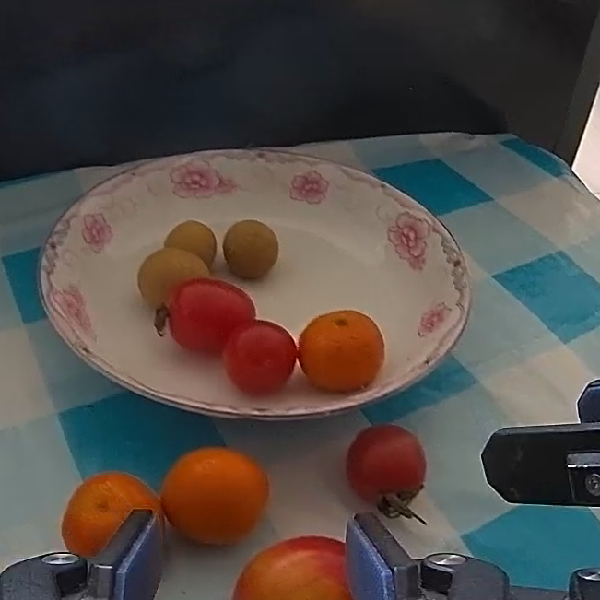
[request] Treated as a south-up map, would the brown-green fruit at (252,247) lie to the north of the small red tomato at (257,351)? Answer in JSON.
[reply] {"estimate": "no"}
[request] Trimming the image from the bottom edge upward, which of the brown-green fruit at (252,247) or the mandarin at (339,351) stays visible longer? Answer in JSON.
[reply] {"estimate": "the brown-green fruit"}
